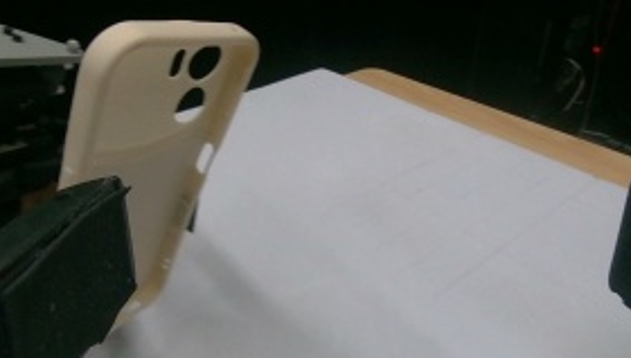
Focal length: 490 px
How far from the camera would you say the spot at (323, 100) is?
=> About 60.5 centimetres.
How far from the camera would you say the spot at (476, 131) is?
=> About 51.9 centimetres.
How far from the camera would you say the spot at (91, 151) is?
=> About 16.9 centimetres.
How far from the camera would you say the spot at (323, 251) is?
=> About 36.3 centimetres.
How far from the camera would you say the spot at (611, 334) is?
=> About 28.5 centimetres.
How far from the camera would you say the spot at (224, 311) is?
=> About 31.6 centimetres.
